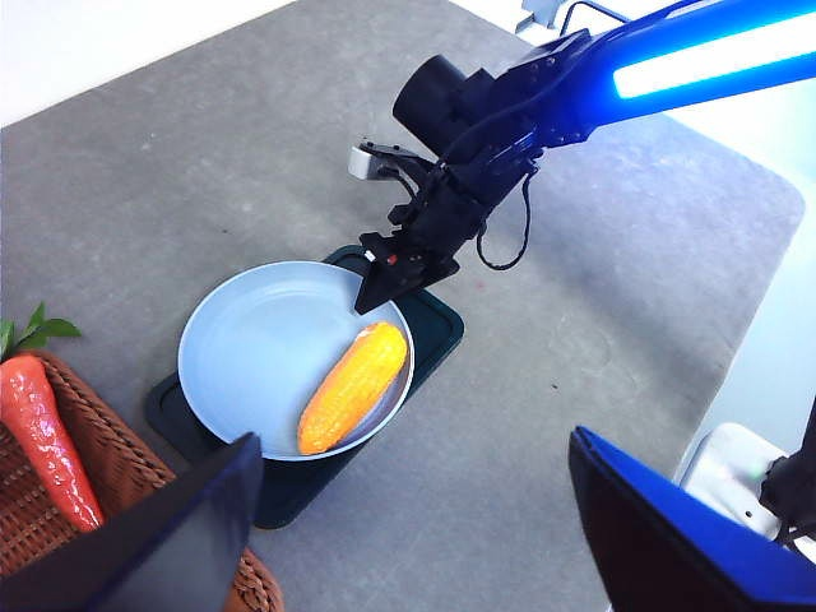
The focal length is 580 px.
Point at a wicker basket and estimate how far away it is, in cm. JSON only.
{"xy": [115, 473], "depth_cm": 42.0}
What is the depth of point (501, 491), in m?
0.49
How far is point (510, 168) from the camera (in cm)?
42.8
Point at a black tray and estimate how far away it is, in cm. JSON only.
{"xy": [441, 325], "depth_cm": 58.3}
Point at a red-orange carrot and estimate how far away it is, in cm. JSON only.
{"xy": [45, 434], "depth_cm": 40.8}
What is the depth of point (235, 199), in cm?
64.9
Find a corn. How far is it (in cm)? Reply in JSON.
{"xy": [356, 385], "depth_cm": 48.6}
